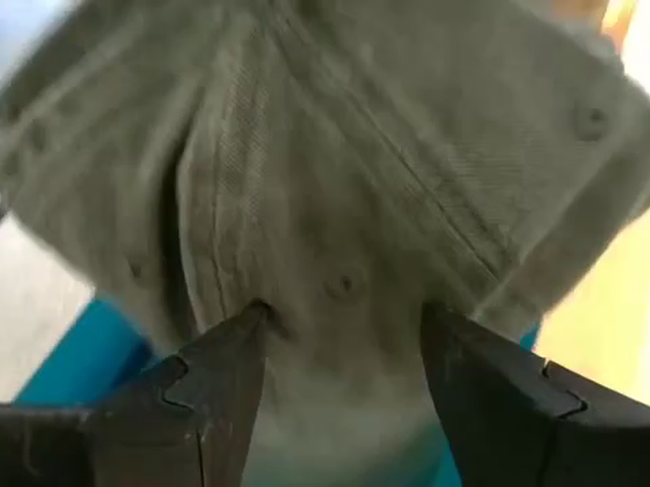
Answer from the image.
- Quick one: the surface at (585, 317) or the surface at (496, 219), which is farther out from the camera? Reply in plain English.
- The more distant is the surface at (585, 317).
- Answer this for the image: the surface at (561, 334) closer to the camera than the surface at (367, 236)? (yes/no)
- no
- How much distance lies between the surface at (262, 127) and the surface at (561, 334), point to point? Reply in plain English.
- They're about 8.4 in apart.
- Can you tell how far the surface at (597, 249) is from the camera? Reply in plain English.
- It's about 4.4 in away.
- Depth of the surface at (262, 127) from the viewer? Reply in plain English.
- About 3.9 in.
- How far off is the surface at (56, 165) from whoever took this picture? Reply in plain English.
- The depth is 4.1 in.
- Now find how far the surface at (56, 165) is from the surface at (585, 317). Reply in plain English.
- I get 10.2 in.
